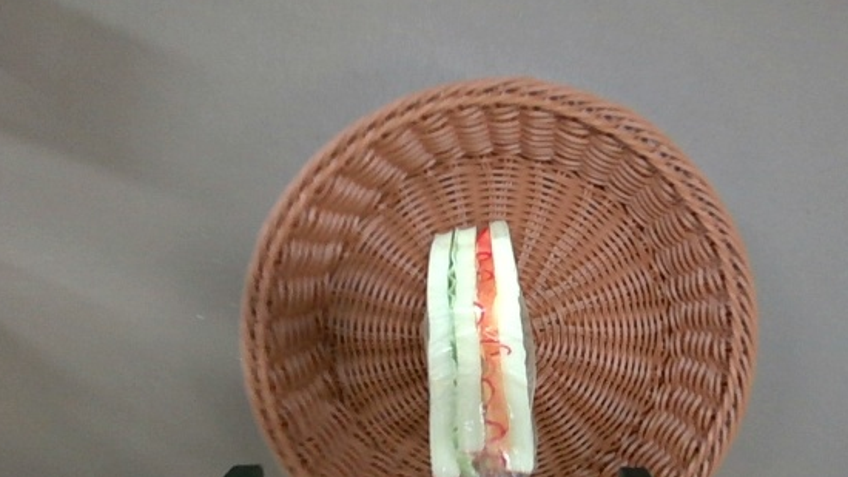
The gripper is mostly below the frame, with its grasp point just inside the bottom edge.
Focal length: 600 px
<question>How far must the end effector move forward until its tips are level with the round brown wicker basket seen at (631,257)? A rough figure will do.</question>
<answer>22cm.</answer>
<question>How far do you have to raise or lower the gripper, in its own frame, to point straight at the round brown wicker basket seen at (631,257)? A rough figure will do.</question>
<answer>3cm up.</answer>
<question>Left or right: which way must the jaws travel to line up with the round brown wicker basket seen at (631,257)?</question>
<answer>Right.</answer>
